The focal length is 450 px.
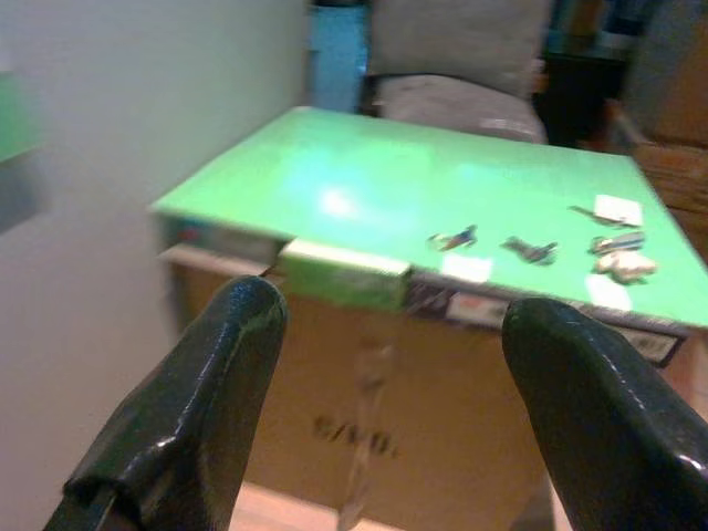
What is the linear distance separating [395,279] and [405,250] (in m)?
0.04

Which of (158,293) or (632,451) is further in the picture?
(158,293)

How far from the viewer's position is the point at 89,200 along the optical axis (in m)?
0.45

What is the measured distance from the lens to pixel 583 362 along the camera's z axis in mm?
74

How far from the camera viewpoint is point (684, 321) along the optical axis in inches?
16.57

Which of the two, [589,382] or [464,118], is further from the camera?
[464,118]

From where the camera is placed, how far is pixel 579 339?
0.256 ft

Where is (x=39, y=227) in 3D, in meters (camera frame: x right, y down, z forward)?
(-0.283, -0.037, 0.401)

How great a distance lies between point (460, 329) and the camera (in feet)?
1.53

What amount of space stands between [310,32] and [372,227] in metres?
0.58

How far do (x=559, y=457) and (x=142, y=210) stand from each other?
1.761 ft

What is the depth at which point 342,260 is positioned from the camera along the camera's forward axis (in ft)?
1.49

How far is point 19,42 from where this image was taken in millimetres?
343

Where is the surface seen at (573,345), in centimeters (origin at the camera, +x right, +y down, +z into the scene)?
(3.7, 1.3, 7.8)

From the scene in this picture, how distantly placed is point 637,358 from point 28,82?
0.45 m

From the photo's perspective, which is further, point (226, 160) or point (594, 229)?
point (226, 160)

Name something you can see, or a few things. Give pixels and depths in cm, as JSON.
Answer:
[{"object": "dark key", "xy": [532, 251], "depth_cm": 49.2}]

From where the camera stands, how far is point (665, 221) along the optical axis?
1.892 feet
